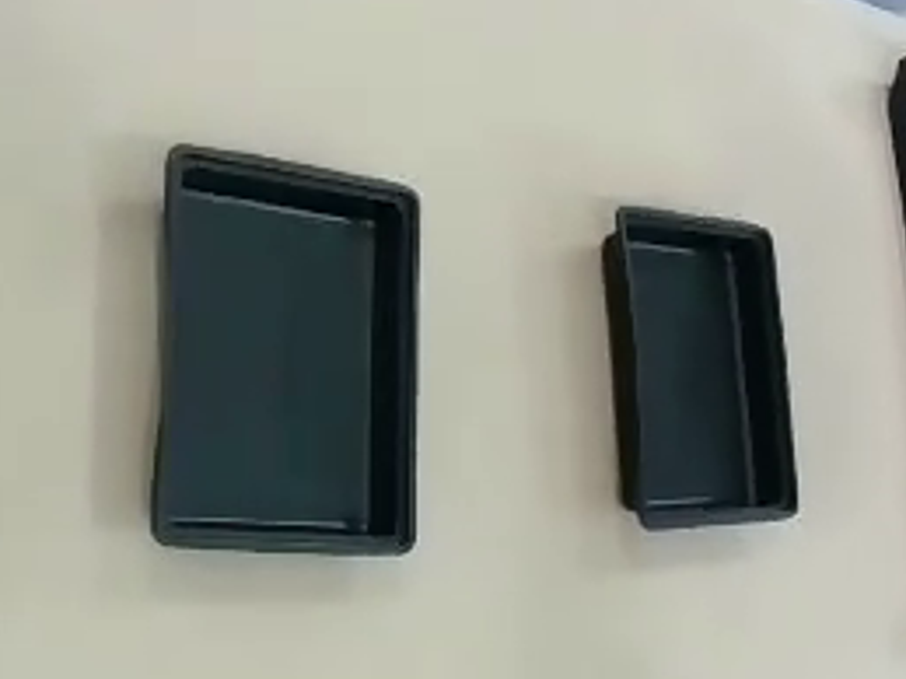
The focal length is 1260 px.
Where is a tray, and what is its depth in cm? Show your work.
Pixel: (292, 264)
Edge pixels: (280, 552), (296, 167)
Span in pixels = sqrt((296 - 280)^2 + (552 - 167)^2) = 385 px
Real span: about 18.9 cm
Depth = focal length * real span / span in pixels = 1260 * 18.9 / 385 = 61.9 cm
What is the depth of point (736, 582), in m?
0.775
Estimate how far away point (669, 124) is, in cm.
78.3
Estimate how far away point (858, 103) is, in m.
0.892
